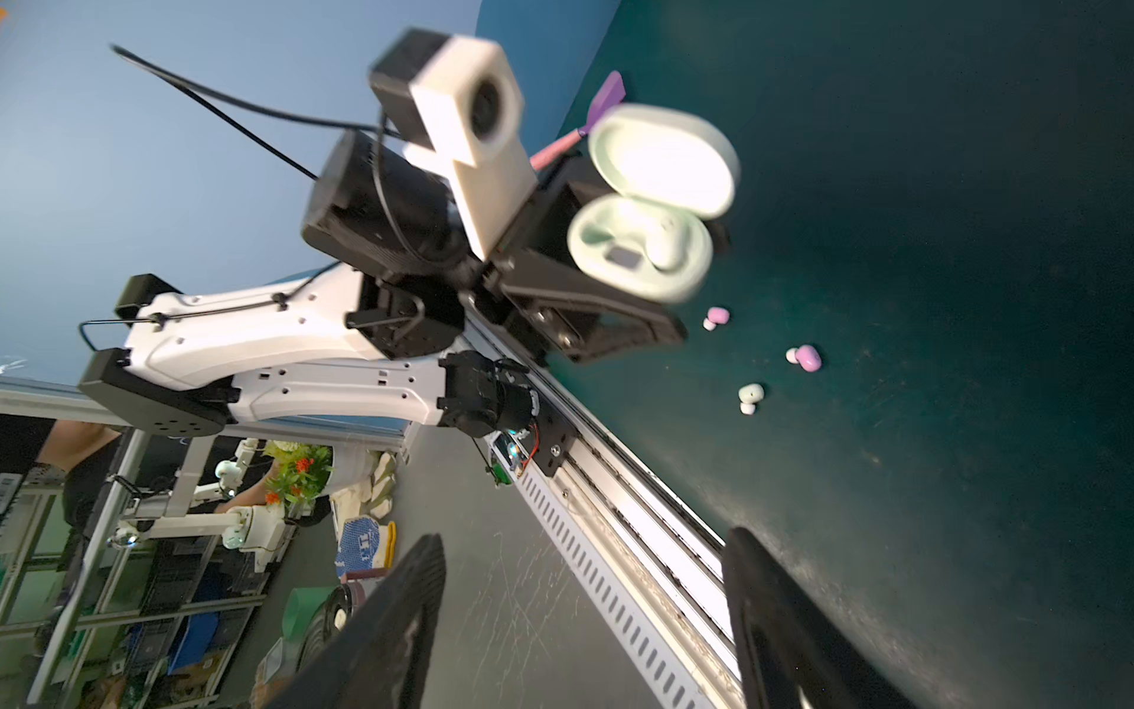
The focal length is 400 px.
What would you say the width of the lid @ (663, 156) is?
Just about 32 mm.
Before I go further, how long is the lid @ (663, 156)?
Around 56 mm, longest side.
If I'm looking through this camera, how far away is the lid @ (663, 156)?
Approximately 141 mm.
